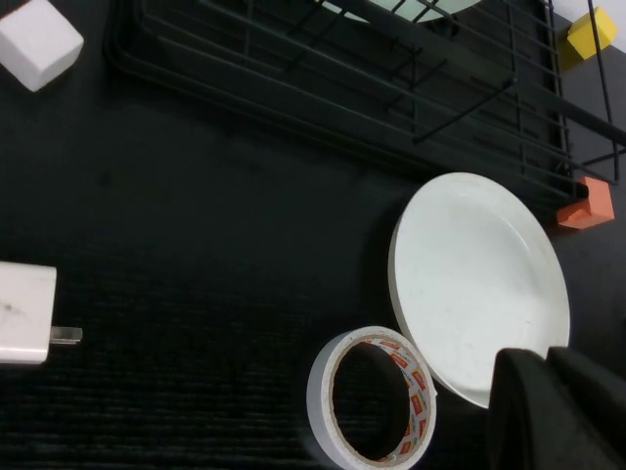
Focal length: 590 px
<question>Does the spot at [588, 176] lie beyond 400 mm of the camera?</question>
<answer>yep</answer>
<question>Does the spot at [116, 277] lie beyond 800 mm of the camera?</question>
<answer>nope</answer>
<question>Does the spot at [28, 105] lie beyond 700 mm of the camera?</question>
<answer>nope</answer>
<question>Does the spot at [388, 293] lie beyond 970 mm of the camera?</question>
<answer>nope</answer>
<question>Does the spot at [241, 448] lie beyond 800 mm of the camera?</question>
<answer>nope</answer>
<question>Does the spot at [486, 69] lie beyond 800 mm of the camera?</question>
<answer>nope</answer>
